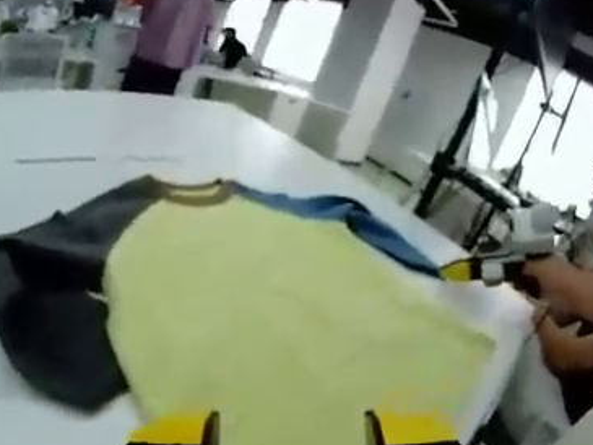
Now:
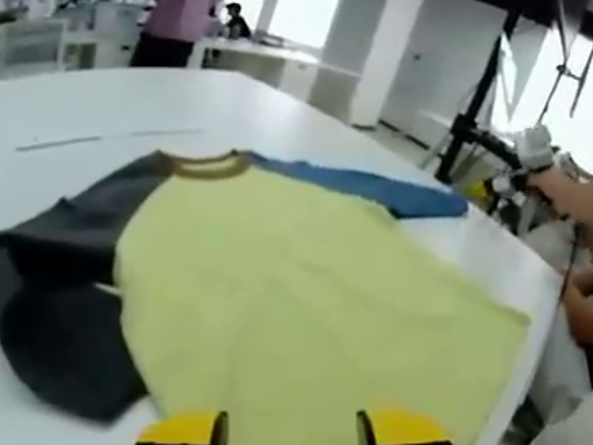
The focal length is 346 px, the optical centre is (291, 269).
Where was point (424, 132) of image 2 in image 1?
[409, 169]
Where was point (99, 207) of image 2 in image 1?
[92, 223]
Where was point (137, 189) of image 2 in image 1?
[127, 209]
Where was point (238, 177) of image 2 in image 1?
[221, 205]
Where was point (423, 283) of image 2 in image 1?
[392, 309]
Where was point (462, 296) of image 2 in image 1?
[430, 322]
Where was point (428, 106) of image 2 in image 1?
[414, 143]
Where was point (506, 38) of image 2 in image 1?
[487, 75]
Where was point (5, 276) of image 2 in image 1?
[5, 277]
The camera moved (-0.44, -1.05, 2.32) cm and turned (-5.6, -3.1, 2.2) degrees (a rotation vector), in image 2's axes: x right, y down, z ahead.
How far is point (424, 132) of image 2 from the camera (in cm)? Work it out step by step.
Match in image 1: (409, 169)
Lens distortion: too large to triangulate
Estimated depth ≈ 424.9 cm
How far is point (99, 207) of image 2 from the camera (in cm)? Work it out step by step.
Match in image 1: (92, 223)
Lens distortion: too large to triangulate
Estimated depth ≈ 28.0 cm
